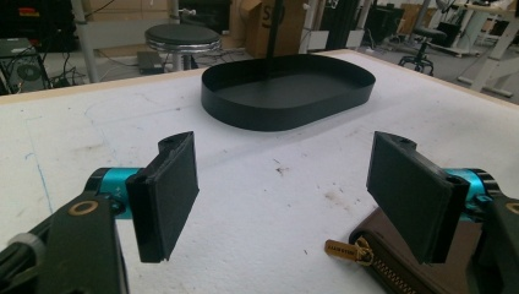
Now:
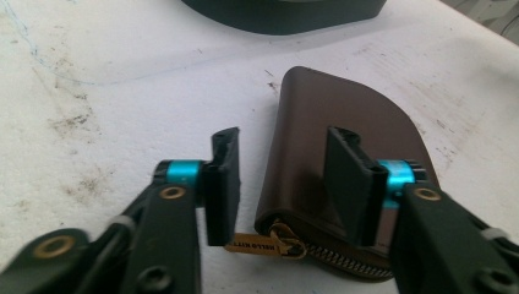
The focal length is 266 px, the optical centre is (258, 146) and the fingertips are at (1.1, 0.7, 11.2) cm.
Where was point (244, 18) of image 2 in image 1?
[256, 123]
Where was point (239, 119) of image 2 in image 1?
[255, 198]
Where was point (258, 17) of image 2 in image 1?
[266, 120]
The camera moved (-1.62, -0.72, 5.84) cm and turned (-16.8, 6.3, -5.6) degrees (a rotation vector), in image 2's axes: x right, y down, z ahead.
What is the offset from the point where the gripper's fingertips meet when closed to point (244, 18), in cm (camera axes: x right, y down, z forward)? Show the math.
Same point in image 1: (256, 123)
Lens distortion: small
With the camera's turn undone = (256, 123) rotated by (16.8, -6.3, 5.6) degrees = (232, 38)
Shift in y = 38 - 18 = 20 px
Pixels from centre = 38 - 146 = -108 px
Depth = (focal length × move down - pixels from centre × move ahead) / shift = (266 × (-0.72) - (-108) × 5.84) / 20 = (-191.52 - (-630.72)) / 20 = 439.2 / 20 = 22.0 cm
Right of the camera = (x - centre x) × depth / focal length = (244 - 258) × 22.0 / 266 = -1.2 cm
Down from the camera = (y - centre y) × depth / focal length = (18 - 146) × 22.0 / 266 = -10.6 cm
From the fingertips = (right, down, depth) - fingertips = (-1.2, -10.6, 22.0) - (1.1, 0.7, 11.2) = (-2.3, -11.3, 10.8) cm
Between the fingers? no
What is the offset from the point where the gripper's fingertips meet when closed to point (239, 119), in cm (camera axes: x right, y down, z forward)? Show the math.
Same point in image 1: (255, 198)
Lens distortion: small
With the camera's turn undone = (255, 198) rotated by (16.8, -6.3, 5.6) degrees = (224, 117)
Shift in x = 224 - 239 = -15 px
Pixels from centre = 224 - 258 = -34 px
Depth = (focal length × move right - pixels from centre × move ahead) / shift = (266 × (-1.62) - (-34) × 5.84) / (-15) = (-430.92 - (-198.56)) / (-15) = -232.36 / (-15) = 15.5 cm
Right of the camera = (x - centre x) × depth / focal length = (239 - 258) × 15.5 / 266 = -1.1 cm
Down from the camera = (y - centre y) × depth / focal length = (119 - 146) × 15.5 / 266 = -1.6 cm
From the fingertips = (right, down, depth) - fingertips = (-1.1, -1.6, 15.5) - (1.1, 0.7, 11.2) = (-2.2, -2.3, 4.3) cm
Between the fingers? no
